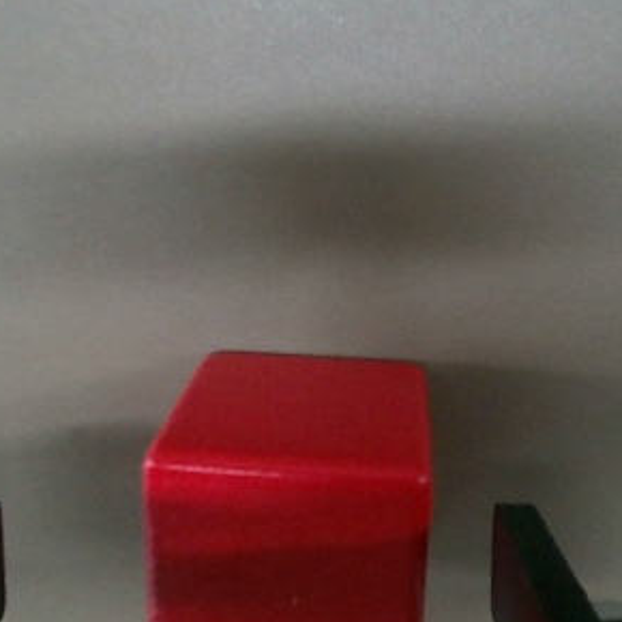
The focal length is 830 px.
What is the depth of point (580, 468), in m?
0.18
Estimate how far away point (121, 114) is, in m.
0.18
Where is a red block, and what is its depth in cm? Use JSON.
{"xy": [288, 462], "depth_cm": 14.0}
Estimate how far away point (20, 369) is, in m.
0.19
